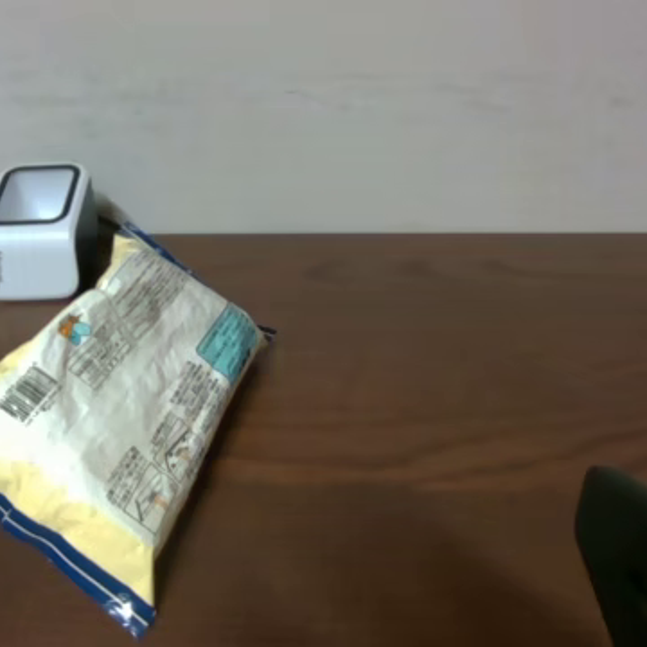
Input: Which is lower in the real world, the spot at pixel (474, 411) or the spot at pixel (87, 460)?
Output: spot at pixel (474, 411)
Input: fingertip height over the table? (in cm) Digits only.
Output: 16.5
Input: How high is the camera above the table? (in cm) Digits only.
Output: 24.4
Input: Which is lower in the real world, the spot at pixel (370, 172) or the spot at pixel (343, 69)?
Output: spot at pixel (370, 172)
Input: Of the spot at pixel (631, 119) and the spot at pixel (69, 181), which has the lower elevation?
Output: spot at pixel (69, 181)
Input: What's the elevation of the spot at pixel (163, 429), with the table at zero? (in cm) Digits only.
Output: 4.6
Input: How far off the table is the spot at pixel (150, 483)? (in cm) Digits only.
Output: 4.0
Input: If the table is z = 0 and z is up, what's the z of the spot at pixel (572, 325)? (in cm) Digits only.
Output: 0.0
